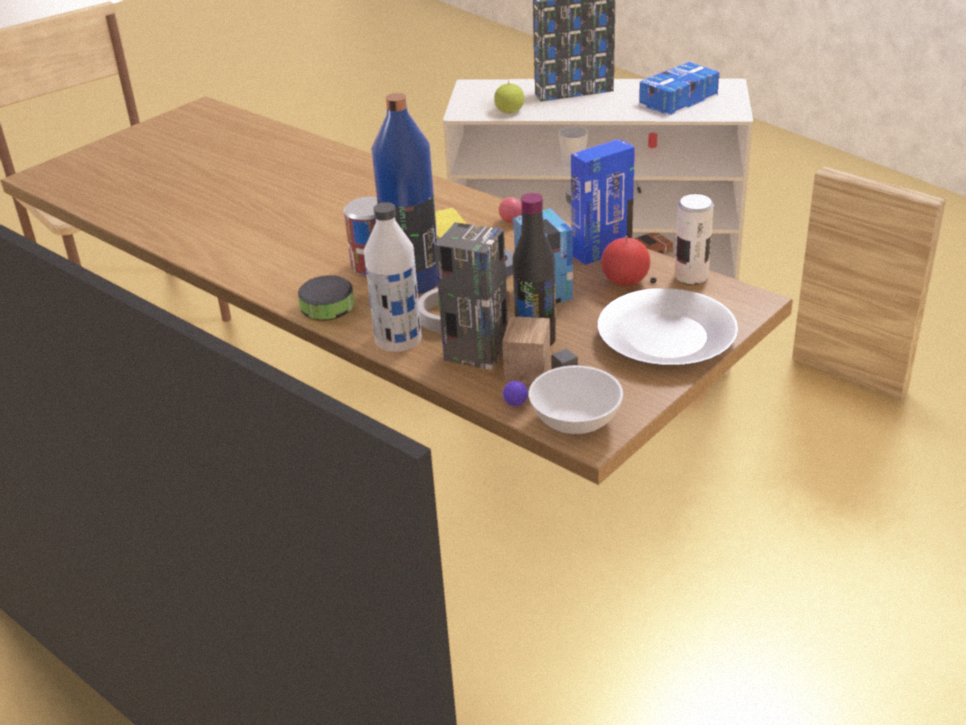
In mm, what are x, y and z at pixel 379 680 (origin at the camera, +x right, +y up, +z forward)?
(-127, -391, 1447)

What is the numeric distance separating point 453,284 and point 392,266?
95 millimetres

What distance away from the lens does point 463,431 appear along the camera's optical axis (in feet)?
9.73

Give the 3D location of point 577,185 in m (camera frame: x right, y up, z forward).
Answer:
(0.148, 0.276, 1.838)

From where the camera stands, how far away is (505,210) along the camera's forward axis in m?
2.00

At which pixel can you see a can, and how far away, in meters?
(326,297), 1.789 meters

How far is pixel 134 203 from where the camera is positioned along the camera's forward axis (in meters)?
2.16

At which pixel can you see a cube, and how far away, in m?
[563, 359], 1.638 m

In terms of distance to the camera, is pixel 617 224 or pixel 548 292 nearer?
pixel 548 292

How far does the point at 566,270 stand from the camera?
1782 millimetres

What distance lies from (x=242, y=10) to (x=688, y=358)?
472.1cm

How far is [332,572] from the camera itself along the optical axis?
1.39 m

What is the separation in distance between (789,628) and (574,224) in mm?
1027

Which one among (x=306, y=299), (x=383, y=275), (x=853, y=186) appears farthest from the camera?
(x=853, y=186)

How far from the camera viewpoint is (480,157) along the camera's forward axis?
115.71 inches

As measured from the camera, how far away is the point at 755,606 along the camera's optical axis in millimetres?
2439

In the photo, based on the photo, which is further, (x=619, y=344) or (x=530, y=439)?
(x=619, y=344)

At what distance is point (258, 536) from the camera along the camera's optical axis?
1.49 meters

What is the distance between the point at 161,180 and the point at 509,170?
935 millimetres
